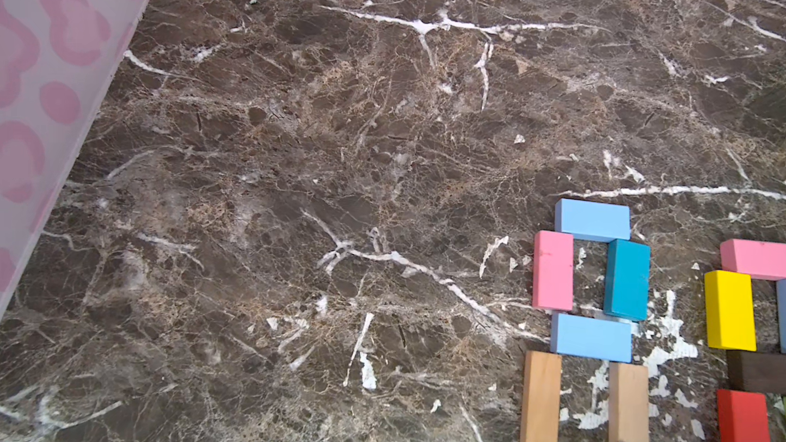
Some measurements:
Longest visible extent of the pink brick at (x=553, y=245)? 6.1 cm end to end.
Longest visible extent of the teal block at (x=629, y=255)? 6.1 cm end to end.
